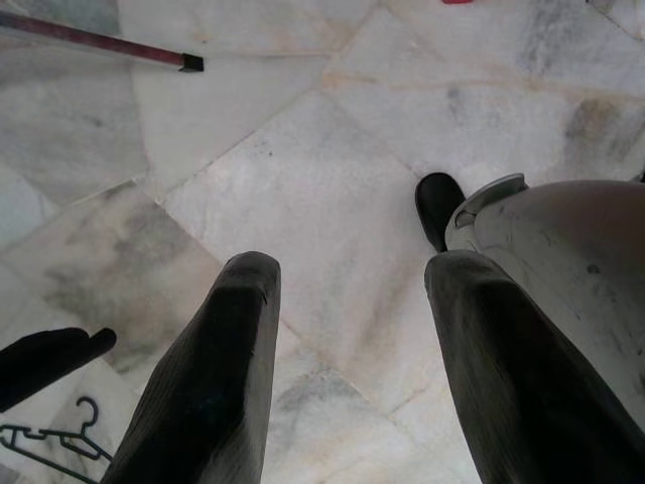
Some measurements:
> Estimate depth: pixel column 386, row 63. (in centimeters) Roughly is fine.
Looking through the camera, pixel column 386, row 63 is about 59 centimetres away.
> Estimate depth: the marble floor at pixel column 333, row 151. (in centimeters) Roughly is fine.
Looking through the camera, the marble floor at pixel column 333, row 151 is about 61 centimetres away.
> Estimate depth: pixel column 189, row 128. (in centimeters) Roughly is fine.
Looking through the camera, pixel column 189, row 128 is about 64 centimetres away.
> Estimate depth: pixel column 82, row 32. (in centimeters) Roughly is fine.
Looking through the camera, pixel column 82, row 32 is about 48 centimetres away.
